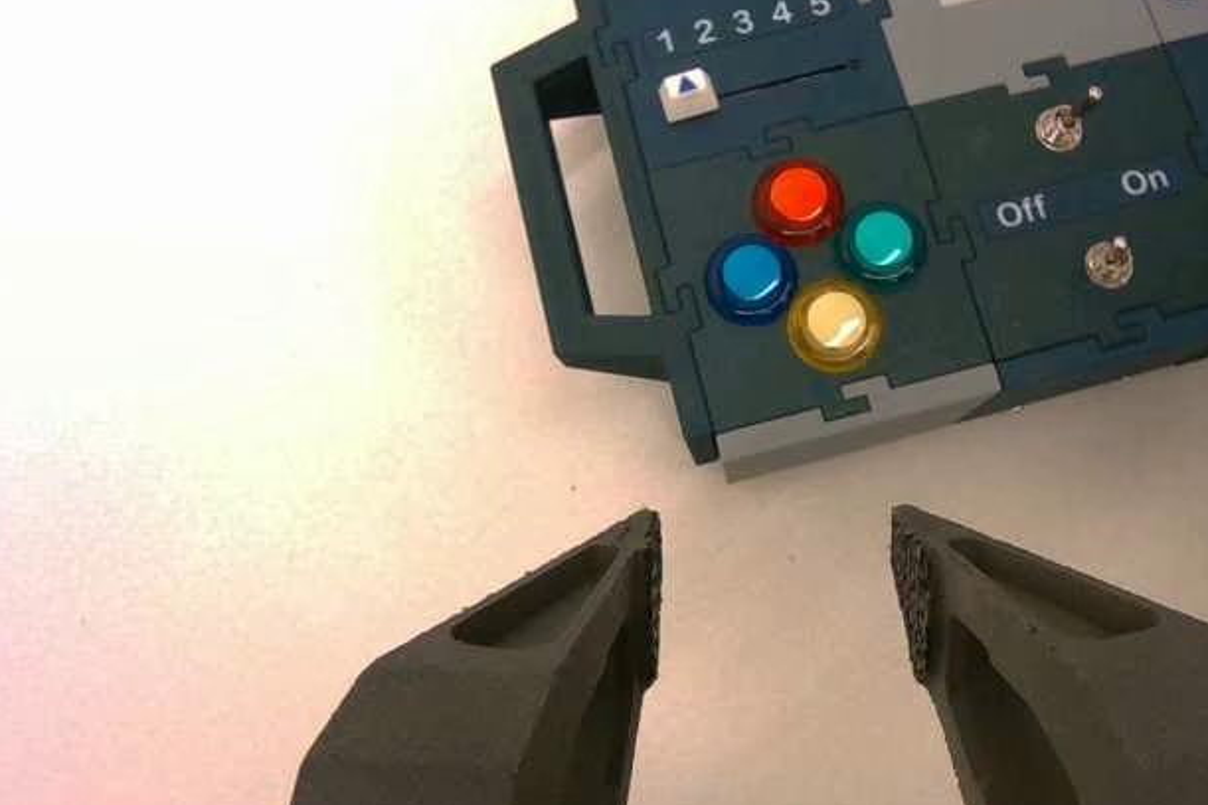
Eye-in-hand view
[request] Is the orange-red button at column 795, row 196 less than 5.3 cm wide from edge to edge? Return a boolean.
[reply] True
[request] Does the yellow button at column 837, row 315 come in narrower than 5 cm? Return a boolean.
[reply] True
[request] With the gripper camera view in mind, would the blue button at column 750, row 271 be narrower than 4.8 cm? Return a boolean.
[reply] True
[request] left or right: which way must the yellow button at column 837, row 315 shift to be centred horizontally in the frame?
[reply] Left.
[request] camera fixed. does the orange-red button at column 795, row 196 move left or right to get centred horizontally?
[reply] Left.
